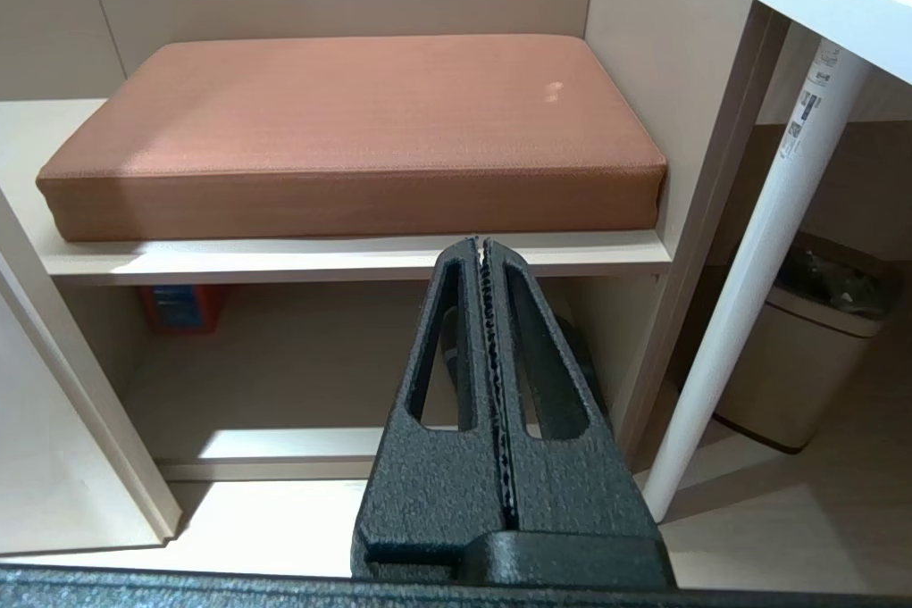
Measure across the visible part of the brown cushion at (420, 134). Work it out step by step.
Physical size ≈ 67.0 cm
Opposite edges: (66, 142), (644, 130)
Size in the image = √((644 − 66)² + (142 − 130)²) = 578 px
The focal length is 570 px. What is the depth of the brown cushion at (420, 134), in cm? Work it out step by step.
Distance from the camera = focal length × physical size / size in the image = 570 × 67.0 / 578 = 66.1 cm
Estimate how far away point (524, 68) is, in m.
0.809
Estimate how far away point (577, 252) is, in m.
0.633
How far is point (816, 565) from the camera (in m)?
0.783
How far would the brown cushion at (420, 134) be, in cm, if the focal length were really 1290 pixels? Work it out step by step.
Distance from the camera = focal length × physical size / size in the image = 1290 × 67.0 / 578 = 149.5 cm
